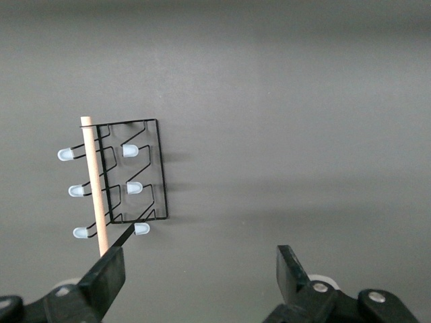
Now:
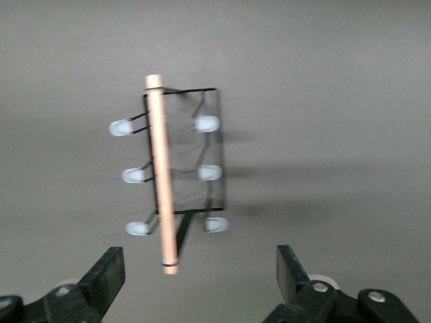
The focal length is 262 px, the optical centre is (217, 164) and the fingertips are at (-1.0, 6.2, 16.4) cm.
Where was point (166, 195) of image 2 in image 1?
[99, 205]
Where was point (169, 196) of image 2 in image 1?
[101, 206]
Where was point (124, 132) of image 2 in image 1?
[68, 158]
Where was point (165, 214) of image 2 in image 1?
[97, 221]
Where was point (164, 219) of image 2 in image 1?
[97, 224]
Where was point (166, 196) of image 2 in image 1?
[99, 206]
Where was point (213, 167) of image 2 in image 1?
[137, 184]
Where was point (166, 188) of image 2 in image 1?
[99, 200]
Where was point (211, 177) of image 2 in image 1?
[136, 192]
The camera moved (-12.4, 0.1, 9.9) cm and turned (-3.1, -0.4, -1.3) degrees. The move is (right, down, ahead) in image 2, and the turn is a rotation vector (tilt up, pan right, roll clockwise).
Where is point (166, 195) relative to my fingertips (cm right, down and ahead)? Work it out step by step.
Same point in image 1: (99, 205)
Lens distortion: small
With the camera's turn undone = (99, 205) rotated by (3.1, 0.4, 1.3) degrees = (101, 188)
Shift in x = 101 − 166 = -65 px
Pixels from centre = 101 − 217 = -116 px
Depth = (focal length × move right − pixels from centre × move ahead) ÷ shift = (262 × (-12.4) − (-116) × 9.9) ÷ (-65) = (-3248.8 − (-1148.4)) ÷ (-65) = -2100.4 ÷ (-65) = 32.3 cm
Right of the camera = (x − centre x) × depth ÷ focal length = (166 − 217) × 32.3 ÷ 262 = -6.3 cm
Down from the camera = (y − centre y) × depth ÷ focal length = (195 − 164) × 32.3 ÷ 262 = 3.8 cm
Offset = (right, down, depth) − fingertips = (-6.3, 3.8, 32.3) − (-1.0, 6.2, 16.4) = (-5.3, -2.4, 15.9) cm
Is that point where the fingertips would close? no
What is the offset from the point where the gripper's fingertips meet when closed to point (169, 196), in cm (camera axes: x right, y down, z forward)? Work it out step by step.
Same point in image 1: (101, 206)
Lens distortion: small
With the camera's turn undone = (101, 206) rotated by (3.1, 0.4, 1.3) degrees = (103, 189)
Shift in x = 103 − 169 = -66 px
Pixels from centre = 103 − 217 = -114 px
Depth = (focal length × move right − pixels from centre × move ahead) ÷ shift = (262 × (-12.4) − (-114) × 9.9) ÷ (-66) = (-3248.8 − (-1128.6)) ÷ (-66) = -2120.2 ÷ (-66) = 32.1 cm
Right of the camera = (x − centre x) × depth ÷ focal length = (169 − 217) × 32.1 ÷ 262 = -5.9 cm
Down from the camera = (y − centre y) × depth ÷ focal length = (196 − 164) × 32.1 ÷ 262 = 3.9 cm
Offset = (right, down, depth) − fingertips = (-5.9, 3.9, 32.1) − (-1.0, 6.2, 16.4) = (-4.9, -2.3, 15.7) cm
Is that point where the fingertips would close? no
